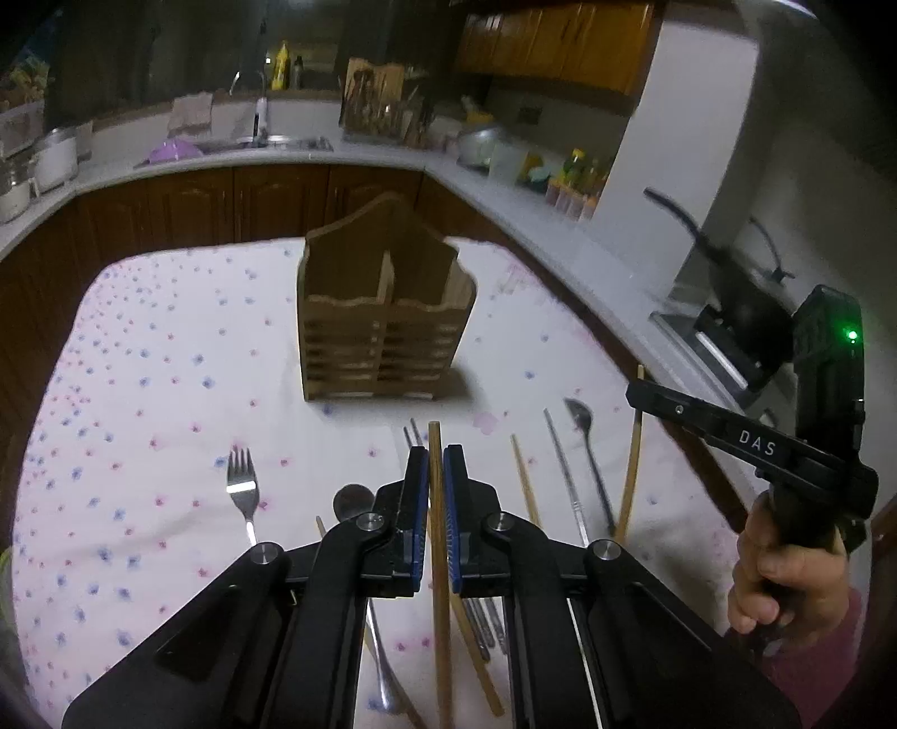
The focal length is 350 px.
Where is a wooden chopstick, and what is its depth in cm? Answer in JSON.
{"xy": [524, 476], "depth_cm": 31.6}
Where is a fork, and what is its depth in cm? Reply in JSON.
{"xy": [242, 488], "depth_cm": 23.8}
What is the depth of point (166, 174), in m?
0.790
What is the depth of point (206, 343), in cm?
33.8
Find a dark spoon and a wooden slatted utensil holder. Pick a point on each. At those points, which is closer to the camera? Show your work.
Dark spoon: at (353, 499), depth ≈ 25.0 cm
Wooden slatted utensil holder: at (384, 331), depth ≈ 28.8 cm
Comparison: 25.0 < 28.8
Closer: dark spoon
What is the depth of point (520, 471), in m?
0.319
